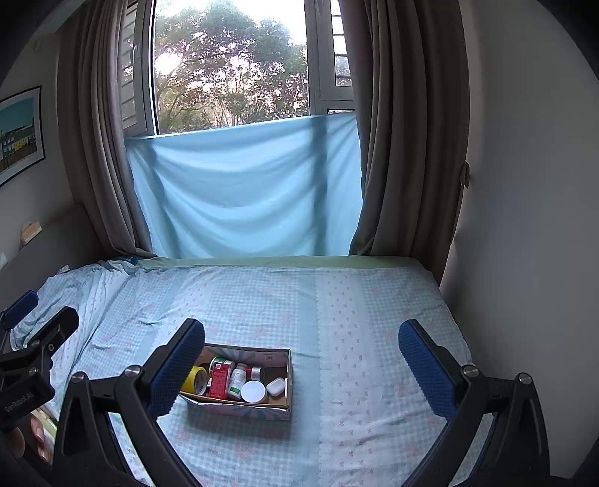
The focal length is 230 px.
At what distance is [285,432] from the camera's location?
456mm

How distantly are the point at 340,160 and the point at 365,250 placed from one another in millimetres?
440

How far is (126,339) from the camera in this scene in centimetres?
66.6

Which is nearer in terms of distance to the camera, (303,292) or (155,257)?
(303,292)

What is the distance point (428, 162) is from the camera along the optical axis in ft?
2.56

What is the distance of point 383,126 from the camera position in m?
0.69

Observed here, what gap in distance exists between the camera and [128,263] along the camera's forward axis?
0.99 metres

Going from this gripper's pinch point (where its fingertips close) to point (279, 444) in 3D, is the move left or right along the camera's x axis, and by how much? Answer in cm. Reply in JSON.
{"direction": "left", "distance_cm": 5.3}

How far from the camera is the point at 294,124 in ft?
3.01

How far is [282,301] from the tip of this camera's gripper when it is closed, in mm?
719

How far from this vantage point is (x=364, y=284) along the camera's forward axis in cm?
87.7

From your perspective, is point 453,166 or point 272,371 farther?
point 453,166

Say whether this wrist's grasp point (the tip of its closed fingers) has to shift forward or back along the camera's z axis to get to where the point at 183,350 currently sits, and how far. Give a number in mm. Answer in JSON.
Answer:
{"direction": "back", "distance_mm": 40}

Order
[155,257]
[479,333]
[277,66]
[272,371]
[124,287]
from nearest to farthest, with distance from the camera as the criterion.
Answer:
[272,371], [479,333], [277,66], [124,287], [155,257]

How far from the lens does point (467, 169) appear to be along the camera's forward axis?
0.71 metres

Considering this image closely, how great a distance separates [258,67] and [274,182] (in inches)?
23.52

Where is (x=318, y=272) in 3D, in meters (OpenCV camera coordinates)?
(0.075, 0.068, 0.945)

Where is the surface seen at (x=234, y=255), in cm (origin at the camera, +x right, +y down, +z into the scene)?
(-38.4, -0.4, 132.2)

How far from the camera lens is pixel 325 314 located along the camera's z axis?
0.78 metres

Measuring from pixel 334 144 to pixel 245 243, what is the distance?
71.2 cm

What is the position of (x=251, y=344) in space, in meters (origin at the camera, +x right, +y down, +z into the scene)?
(-0.155, 0.283, 0.687)

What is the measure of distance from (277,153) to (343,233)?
54.1 cm

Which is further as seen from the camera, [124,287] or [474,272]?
[124,287]

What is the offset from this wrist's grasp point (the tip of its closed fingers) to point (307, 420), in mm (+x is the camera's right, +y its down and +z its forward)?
(18, 387, 353)

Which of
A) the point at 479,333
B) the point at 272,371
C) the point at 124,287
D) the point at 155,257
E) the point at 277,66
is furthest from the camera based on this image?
the point at 155,257

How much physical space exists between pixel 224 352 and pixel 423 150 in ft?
3.28

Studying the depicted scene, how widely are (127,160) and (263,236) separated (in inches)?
35.41
